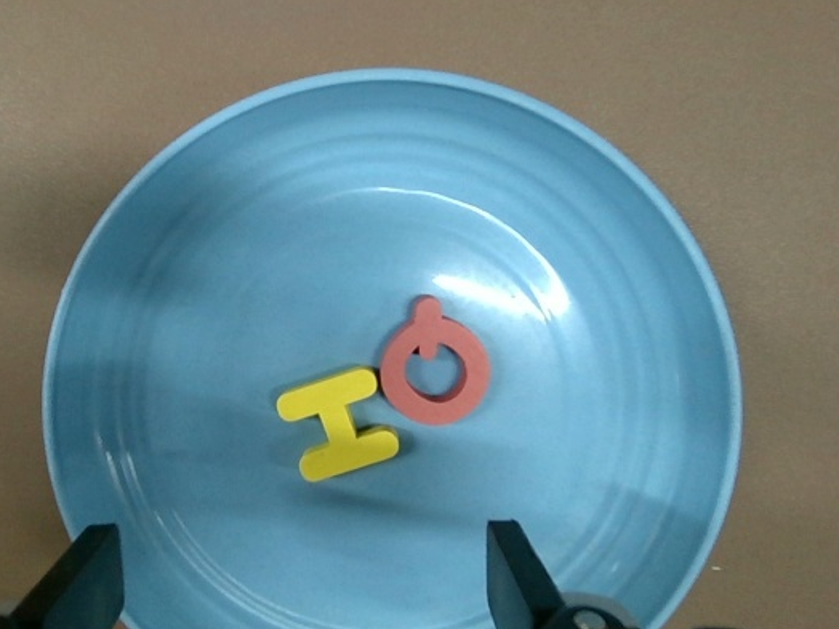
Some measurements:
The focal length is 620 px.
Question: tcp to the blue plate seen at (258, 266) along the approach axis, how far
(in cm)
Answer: 3.7

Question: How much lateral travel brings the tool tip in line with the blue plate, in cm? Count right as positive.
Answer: -1.6

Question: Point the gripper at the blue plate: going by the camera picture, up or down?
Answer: up

